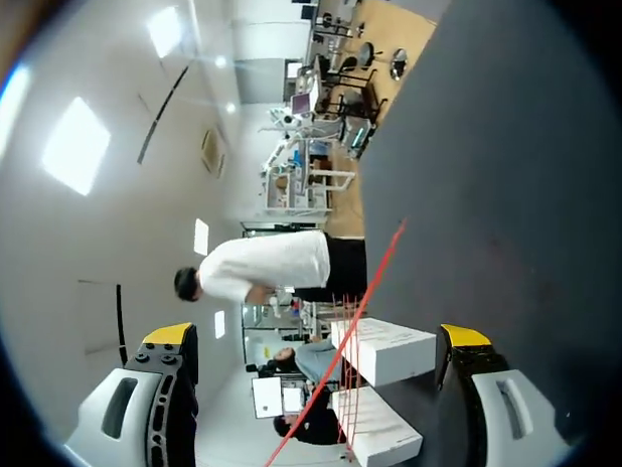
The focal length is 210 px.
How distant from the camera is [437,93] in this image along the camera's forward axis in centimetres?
24.0

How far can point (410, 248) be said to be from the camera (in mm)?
361

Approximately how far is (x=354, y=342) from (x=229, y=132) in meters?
5.286

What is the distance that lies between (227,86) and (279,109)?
7.633ft

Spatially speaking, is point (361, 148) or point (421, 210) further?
point (361, 148)

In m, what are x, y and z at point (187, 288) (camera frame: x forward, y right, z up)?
(1.039, -0.707, -0.309)

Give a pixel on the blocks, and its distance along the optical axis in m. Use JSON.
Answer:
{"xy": [384, 351], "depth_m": 0.245}

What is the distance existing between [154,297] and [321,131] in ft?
9.806

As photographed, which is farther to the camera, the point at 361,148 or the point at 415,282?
the point at 361,148

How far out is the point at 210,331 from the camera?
379.7cm

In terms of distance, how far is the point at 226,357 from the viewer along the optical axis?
451.9cm

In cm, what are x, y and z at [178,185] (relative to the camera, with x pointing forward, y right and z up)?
(260.2, -192.7, 69.9)

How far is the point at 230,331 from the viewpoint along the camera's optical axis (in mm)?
5112

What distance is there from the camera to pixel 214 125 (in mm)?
3607

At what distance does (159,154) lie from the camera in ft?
6.518

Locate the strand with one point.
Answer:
(371,287)

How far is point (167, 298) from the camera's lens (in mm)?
2292

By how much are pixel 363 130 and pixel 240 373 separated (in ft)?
19.123
